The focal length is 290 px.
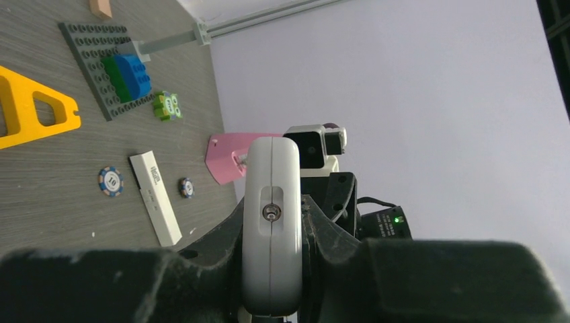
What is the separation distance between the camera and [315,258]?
0.084 metres

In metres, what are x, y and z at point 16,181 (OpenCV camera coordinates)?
(-0.253, 0.018, 0.270)

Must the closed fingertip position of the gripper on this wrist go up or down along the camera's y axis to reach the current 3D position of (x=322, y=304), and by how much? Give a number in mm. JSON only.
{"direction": "down", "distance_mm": 17}

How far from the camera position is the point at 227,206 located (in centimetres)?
77.1

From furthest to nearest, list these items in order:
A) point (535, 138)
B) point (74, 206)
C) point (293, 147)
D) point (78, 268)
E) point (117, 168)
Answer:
point (535, 138) → point (117, 168) → point (74, 206) → point (293, 147) → point (78, 268)

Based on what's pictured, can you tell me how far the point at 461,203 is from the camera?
2.595 ft

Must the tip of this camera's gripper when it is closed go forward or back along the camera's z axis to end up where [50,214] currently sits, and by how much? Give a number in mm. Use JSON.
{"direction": "forward", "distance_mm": 147}

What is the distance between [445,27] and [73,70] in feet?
2.951

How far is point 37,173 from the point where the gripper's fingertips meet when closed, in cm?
28.6

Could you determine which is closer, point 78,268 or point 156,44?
point 78,268

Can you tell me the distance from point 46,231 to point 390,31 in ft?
2.964

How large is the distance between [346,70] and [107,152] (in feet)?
2.233

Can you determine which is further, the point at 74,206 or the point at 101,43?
the point at 101,43

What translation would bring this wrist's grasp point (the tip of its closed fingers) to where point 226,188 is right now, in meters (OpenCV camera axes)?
(-0.155, 0.053, 0.635)

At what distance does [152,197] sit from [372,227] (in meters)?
0.321

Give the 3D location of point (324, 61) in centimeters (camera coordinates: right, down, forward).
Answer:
(11.8, -30.2, 87.1)

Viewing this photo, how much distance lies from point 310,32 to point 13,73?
2.495 feet

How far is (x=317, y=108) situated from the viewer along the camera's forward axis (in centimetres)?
86.6

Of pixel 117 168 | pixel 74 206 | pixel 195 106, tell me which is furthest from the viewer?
pixel 195 106

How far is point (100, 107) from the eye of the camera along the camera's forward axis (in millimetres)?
393

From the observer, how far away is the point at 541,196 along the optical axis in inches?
29.92

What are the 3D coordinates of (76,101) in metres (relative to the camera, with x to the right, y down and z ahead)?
(-0.259, -0.076, 0.357)

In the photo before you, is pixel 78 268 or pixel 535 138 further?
pixel 535 138

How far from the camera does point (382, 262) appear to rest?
0.123 feet

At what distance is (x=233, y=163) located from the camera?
698 mm

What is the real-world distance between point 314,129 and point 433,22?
759mm

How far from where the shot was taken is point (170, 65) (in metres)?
0.614
